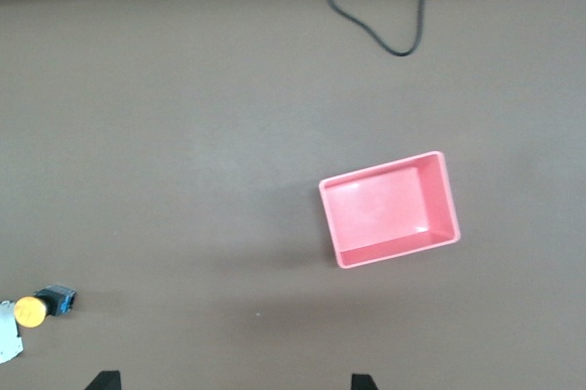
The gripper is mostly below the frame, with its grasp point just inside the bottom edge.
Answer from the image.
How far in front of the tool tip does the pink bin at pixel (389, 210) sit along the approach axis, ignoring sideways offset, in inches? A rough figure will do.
14 inches
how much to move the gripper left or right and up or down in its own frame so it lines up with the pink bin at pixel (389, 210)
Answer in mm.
Right: 179 millimeters, then up: 60 millimeters
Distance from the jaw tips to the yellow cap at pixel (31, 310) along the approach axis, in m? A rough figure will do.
0.31 meters
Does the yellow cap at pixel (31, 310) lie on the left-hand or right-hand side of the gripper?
Left
